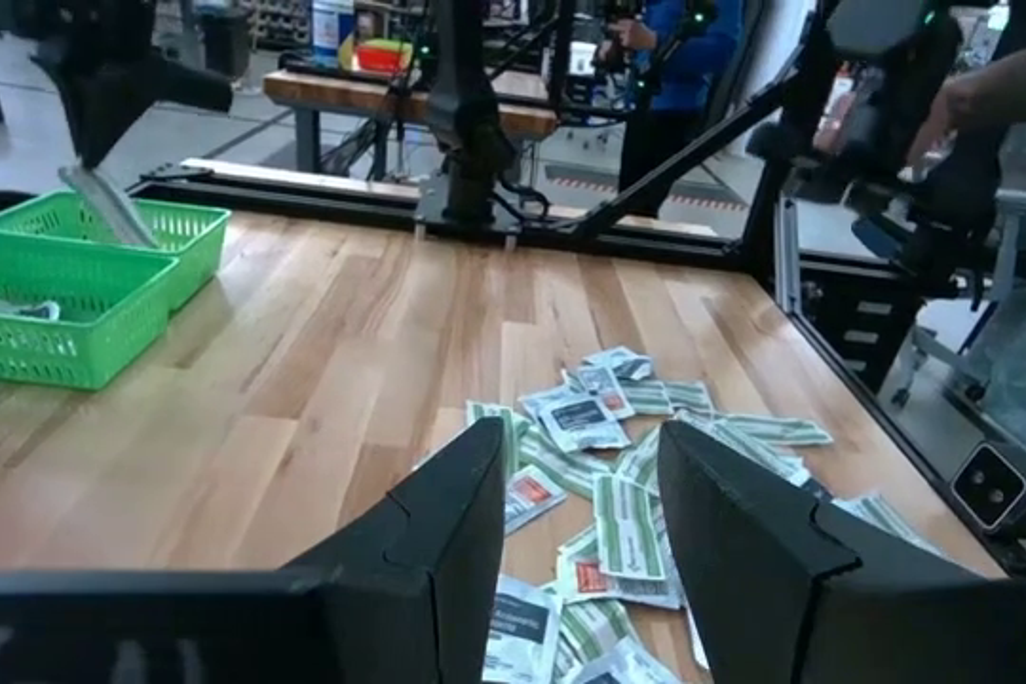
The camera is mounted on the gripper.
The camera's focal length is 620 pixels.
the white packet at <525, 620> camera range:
12in
